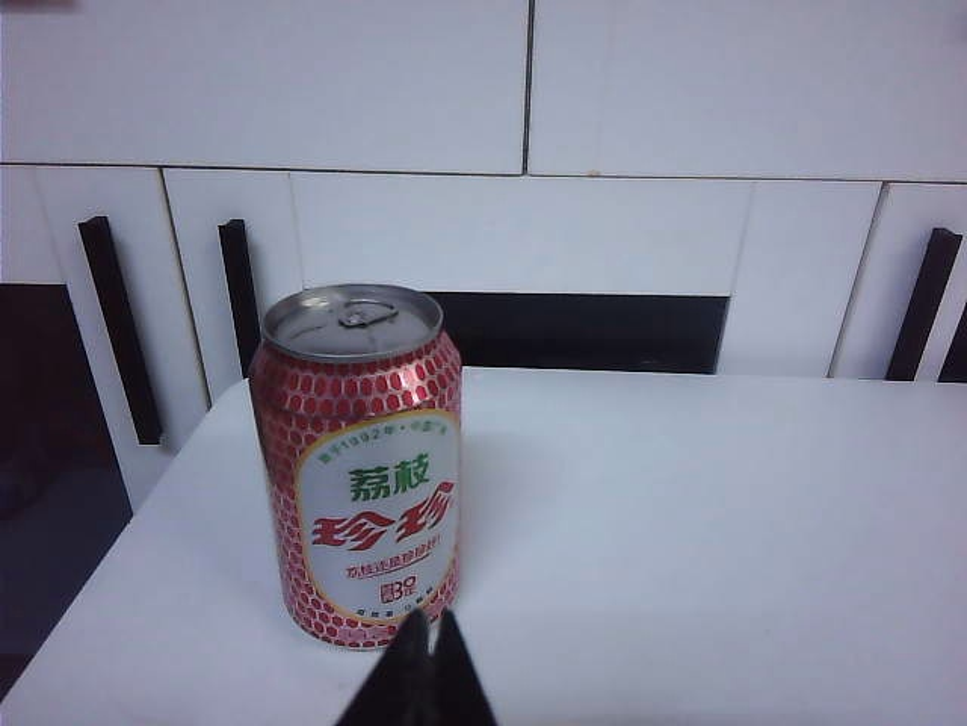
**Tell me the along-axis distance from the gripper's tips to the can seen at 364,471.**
about 9.0 centimetres

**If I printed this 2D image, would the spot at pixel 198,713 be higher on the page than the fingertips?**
no

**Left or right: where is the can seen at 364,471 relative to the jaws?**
left

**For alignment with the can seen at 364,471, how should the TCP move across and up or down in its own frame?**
3.0 centimetres to the left / 5.0 centimetres down

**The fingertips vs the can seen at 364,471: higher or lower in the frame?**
lower

